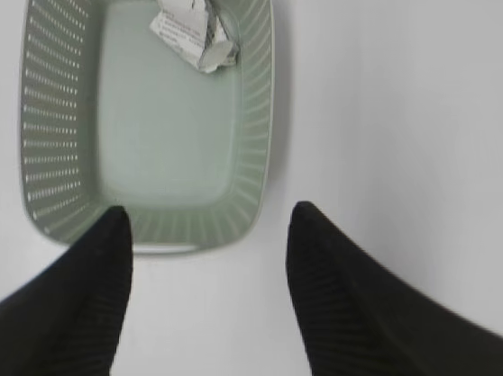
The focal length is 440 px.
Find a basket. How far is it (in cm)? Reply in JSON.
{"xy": [155, 137], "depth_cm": 36.1}
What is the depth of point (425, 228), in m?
0.367
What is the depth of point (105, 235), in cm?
9.9
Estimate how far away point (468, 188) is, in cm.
36.7
